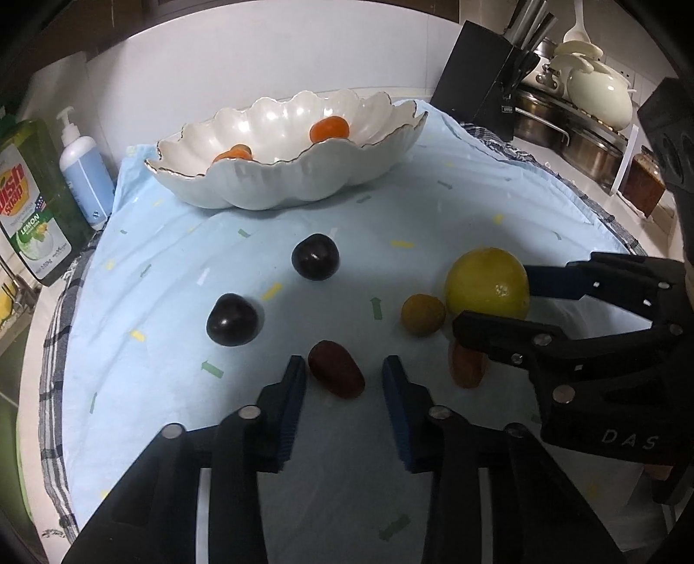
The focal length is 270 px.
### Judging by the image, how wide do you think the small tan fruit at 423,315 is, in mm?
I'd say 24 millimeters.

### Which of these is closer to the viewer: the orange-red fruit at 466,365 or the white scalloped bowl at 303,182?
The orange-red fruit, by the look of it.

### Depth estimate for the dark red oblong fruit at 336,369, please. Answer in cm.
Roughly 11.7 centimeters.

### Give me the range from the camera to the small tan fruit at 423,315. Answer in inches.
Around 5.1 inches.

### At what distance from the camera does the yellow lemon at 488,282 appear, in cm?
11.1 centimeters.

